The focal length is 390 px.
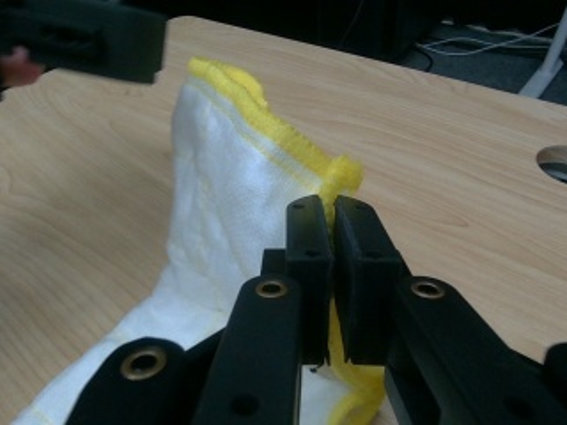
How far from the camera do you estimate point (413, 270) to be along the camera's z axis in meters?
0.231

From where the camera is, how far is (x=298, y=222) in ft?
0.291

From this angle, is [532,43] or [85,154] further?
[532,43]

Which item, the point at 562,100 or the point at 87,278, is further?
the point at 562,100

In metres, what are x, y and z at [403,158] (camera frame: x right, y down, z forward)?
(0.096, -0.043, 0.306)

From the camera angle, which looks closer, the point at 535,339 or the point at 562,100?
the point at 535,339

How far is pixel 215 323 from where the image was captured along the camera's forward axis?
197 millimetres

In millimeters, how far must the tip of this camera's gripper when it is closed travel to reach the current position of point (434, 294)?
47

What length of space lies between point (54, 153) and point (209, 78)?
0.849 feet

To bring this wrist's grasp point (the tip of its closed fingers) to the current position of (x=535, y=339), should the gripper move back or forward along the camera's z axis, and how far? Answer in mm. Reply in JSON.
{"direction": "forward", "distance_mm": 83}

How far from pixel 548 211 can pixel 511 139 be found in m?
0.084

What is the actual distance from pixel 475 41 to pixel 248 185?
2.040 m

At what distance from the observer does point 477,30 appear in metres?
1.822

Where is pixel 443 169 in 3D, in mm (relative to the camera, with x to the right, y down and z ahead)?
(123, -33, 293)

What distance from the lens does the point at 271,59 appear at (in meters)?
0.458

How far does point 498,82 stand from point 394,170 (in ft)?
5.126

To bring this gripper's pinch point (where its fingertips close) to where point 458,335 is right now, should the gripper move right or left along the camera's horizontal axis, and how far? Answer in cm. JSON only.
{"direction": "right", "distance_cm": 1.6}

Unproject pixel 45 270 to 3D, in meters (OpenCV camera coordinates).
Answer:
(-0.158, 0.038, 0.256)

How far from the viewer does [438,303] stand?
66 millimetres

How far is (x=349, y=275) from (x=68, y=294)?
22.3 centimetres

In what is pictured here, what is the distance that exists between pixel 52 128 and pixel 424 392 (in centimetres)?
42.5

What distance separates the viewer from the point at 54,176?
0.329m

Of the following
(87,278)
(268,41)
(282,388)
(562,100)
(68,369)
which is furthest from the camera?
(562,100)

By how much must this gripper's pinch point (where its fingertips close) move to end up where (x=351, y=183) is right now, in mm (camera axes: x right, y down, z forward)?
(11, -15, 5)

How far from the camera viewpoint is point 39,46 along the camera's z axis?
0.137 m

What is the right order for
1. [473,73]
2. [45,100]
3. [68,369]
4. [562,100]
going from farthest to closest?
[473,73] → [562,100] → [45,100] → [68,369]

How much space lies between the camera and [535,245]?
237mm
